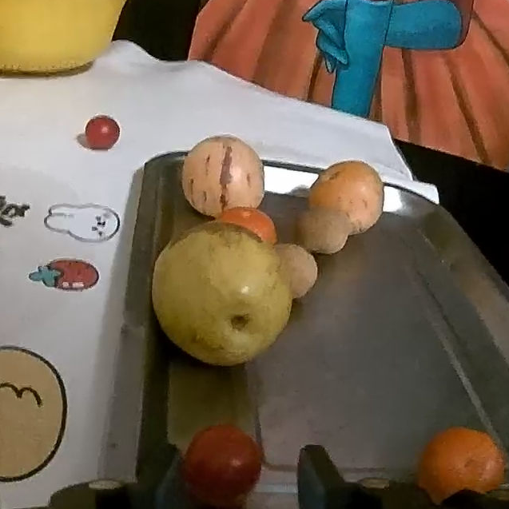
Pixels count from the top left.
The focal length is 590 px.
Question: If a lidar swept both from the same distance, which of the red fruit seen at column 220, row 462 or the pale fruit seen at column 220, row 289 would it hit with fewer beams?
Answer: the red fruit

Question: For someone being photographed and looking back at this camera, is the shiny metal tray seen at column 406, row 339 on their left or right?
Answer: left

